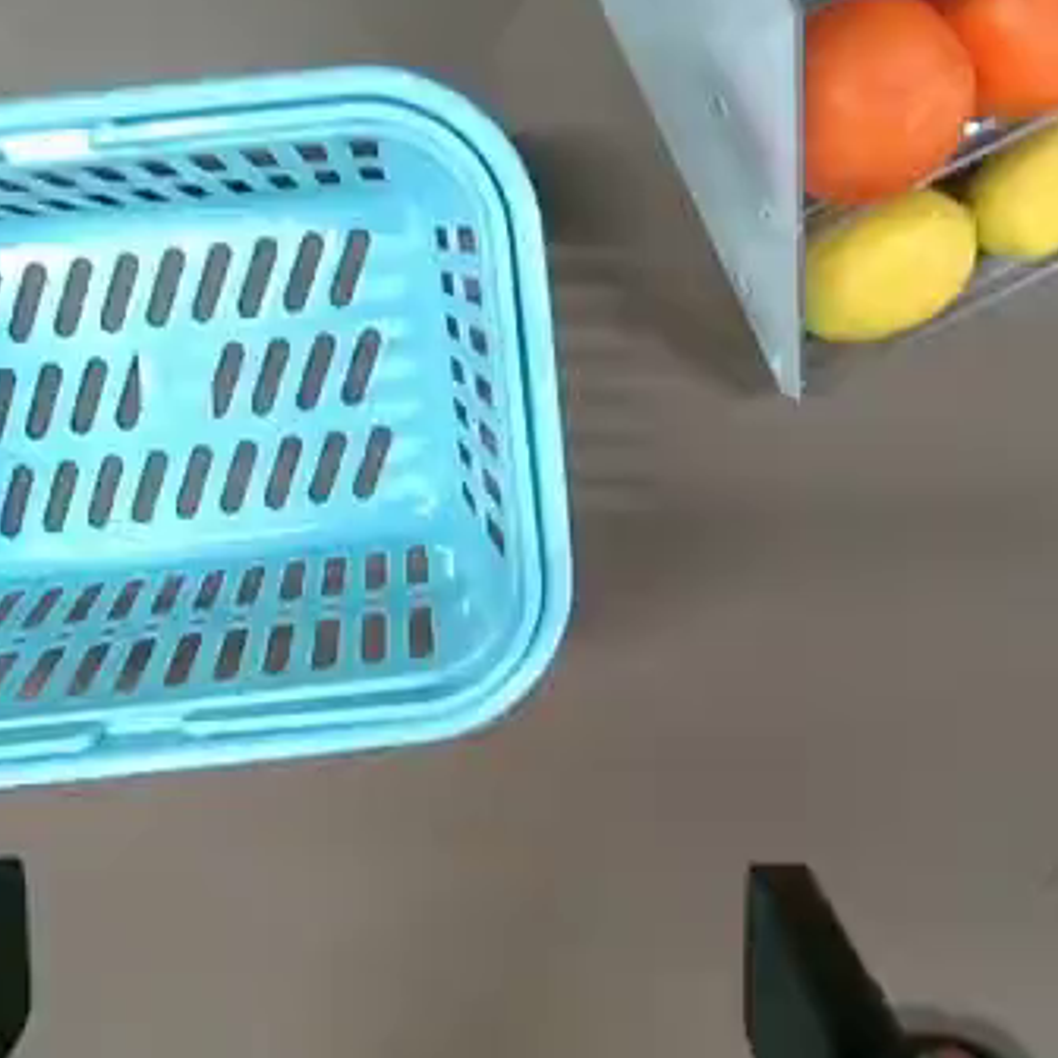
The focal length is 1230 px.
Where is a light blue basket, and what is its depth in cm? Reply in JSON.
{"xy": [86, 436], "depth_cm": 59.0}
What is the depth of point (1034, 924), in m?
0.669
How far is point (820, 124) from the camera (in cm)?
42.0
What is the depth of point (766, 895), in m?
0.136
